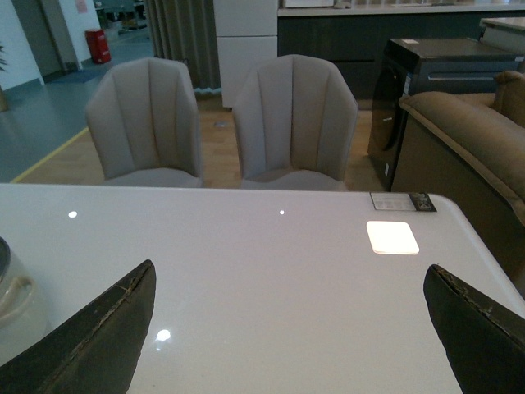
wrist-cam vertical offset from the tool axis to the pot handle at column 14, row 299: down by 0.222 meters
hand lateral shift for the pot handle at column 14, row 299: left by 0.302 meters
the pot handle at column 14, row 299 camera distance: 0.382 meters
